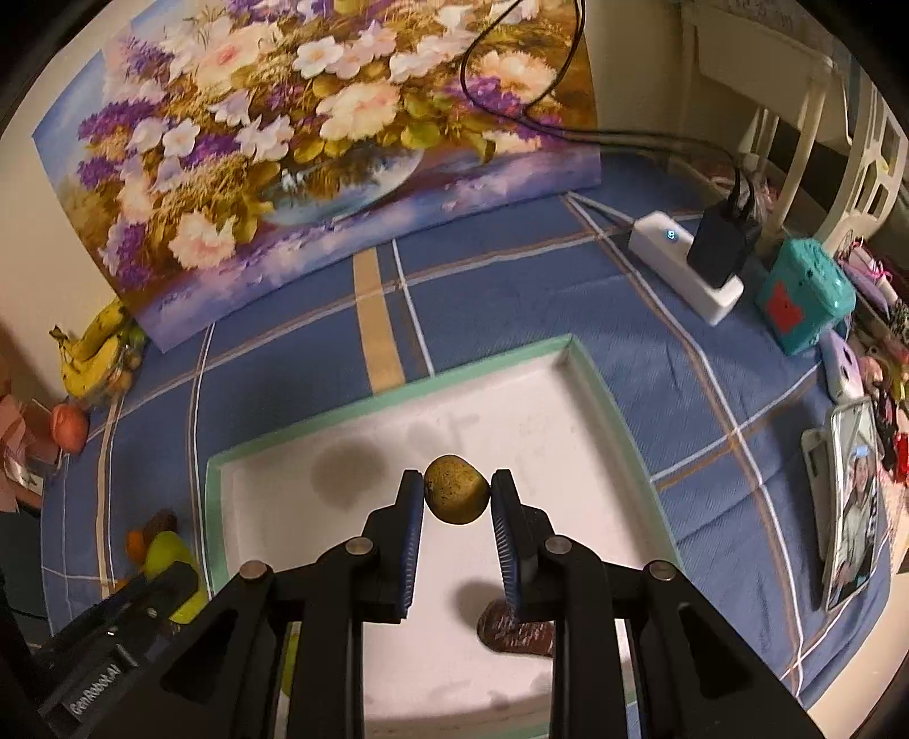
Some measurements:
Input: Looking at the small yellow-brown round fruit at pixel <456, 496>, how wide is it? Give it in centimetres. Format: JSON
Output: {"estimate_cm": 2.6}
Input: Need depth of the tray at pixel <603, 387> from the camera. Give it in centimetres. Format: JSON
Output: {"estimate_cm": 20.2}
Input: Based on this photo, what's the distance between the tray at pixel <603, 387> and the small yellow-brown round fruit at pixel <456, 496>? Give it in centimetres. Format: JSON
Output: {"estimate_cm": 13.3}
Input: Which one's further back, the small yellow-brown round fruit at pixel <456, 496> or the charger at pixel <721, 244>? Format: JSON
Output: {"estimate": "charger"}
